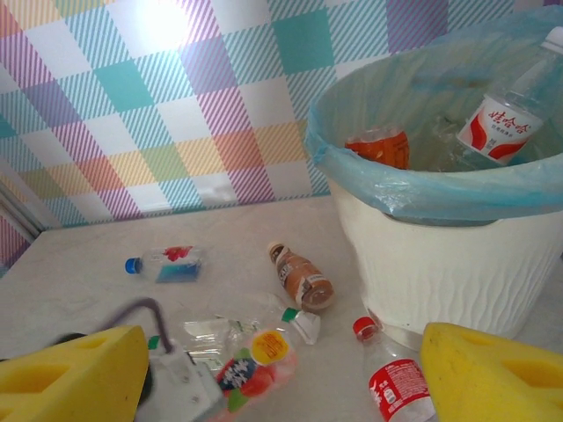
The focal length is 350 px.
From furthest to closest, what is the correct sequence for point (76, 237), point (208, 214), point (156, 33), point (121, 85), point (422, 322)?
point (76, 237) > point (208, 214) > point (121, 85) > point (156, 33) > point (422, 322)

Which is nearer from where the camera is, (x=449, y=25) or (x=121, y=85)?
(x=449, y=25)

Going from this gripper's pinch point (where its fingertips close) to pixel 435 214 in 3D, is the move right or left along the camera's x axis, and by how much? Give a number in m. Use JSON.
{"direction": "right", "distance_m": 0.111}

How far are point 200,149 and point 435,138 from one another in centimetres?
47.5

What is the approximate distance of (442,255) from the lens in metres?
0.290

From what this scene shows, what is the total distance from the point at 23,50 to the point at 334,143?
2.059 ft

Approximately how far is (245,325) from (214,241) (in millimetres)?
242

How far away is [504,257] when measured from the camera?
285 mm

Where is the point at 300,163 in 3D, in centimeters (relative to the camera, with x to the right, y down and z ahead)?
(4.8, -10.0, 72.0)

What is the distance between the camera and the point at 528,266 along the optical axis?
0.298m

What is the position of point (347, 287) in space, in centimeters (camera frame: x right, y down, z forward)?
(11.1, 11.9, 54.3)

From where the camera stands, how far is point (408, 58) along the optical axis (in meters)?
0.396

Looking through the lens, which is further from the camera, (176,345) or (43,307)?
(43,307)

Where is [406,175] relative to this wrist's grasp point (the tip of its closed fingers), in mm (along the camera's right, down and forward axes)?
(90, -61, 150)

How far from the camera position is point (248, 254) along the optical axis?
0.655 m

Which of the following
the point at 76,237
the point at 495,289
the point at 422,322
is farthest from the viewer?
the point at 76,237

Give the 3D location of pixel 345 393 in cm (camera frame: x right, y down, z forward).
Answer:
(8.4, 22.5, 42.6)

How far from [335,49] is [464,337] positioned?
0.570 metres

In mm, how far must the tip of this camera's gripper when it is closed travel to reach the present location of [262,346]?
310

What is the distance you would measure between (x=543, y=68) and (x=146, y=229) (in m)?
0.753

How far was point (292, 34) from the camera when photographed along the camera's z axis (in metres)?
0.558

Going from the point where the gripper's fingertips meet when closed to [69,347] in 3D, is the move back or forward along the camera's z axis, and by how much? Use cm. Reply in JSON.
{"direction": "back", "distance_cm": 1.7}

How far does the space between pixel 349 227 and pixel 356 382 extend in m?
0.219

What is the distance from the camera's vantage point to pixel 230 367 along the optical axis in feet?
1.243

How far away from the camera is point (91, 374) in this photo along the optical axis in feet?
0.223

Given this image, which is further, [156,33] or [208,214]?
[208,214]

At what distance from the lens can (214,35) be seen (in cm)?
57.3
